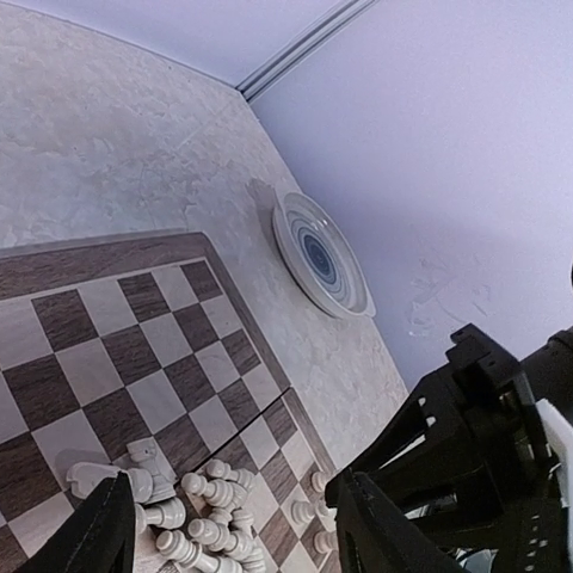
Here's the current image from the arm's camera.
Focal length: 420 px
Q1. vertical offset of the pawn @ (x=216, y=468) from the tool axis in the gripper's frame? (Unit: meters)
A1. down: 0.10 metres

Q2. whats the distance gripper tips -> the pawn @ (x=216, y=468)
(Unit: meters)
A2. approx. 0.13 metres

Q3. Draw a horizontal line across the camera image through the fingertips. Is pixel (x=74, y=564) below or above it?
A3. below

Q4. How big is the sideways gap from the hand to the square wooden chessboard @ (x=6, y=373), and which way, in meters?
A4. left: 0.10 metres

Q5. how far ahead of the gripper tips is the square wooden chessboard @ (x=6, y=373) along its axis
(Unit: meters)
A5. approx. 0.07 metres

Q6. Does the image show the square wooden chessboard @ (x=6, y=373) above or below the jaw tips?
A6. above

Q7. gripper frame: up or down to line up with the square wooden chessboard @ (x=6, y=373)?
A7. down

